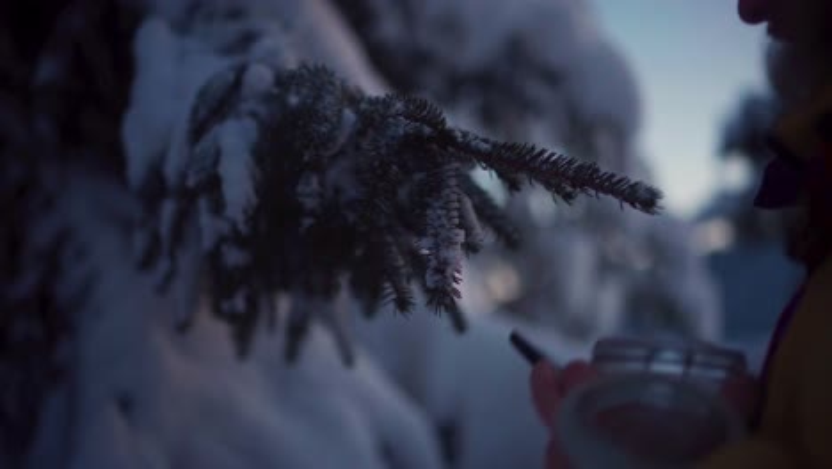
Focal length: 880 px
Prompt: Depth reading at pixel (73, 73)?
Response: 71.1 centimeters

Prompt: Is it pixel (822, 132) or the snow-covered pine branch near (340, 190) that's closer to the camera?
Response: pixel (822, 132)

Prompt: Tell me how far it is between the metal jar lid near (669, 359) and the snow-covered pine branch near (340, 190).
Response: 21.2 centimeters

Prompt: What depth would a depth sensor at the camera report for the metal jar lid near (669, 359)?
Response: 47.7 centimeters

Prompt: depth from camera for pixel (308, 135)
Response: 50.4 centimeters

